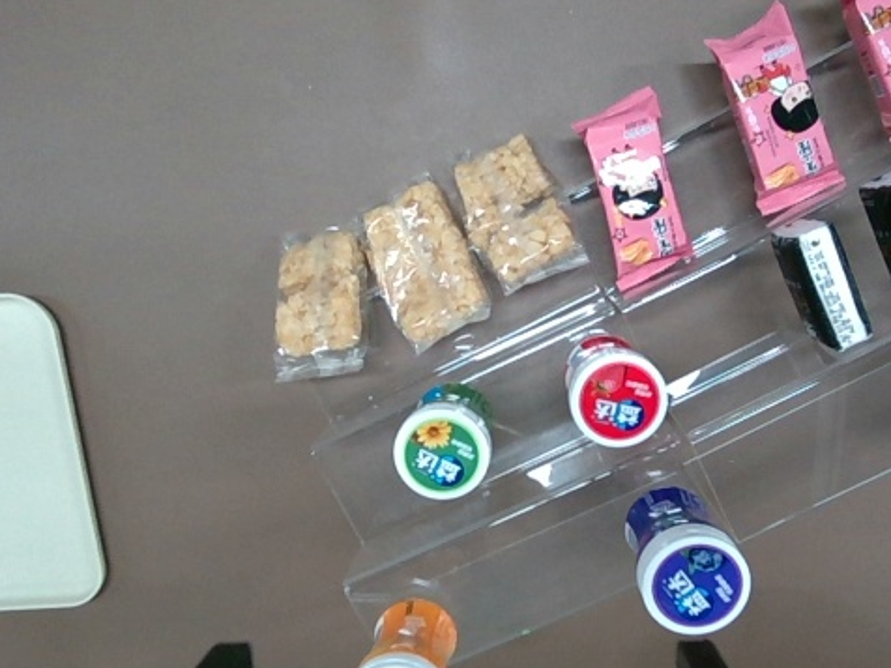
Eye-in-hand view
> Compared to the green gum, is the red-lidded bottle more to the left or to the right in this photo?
Right.
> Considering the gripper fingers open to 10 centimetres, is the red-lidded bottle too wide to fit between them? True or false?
False.
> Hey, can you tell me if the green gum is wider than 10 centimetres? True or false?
False.
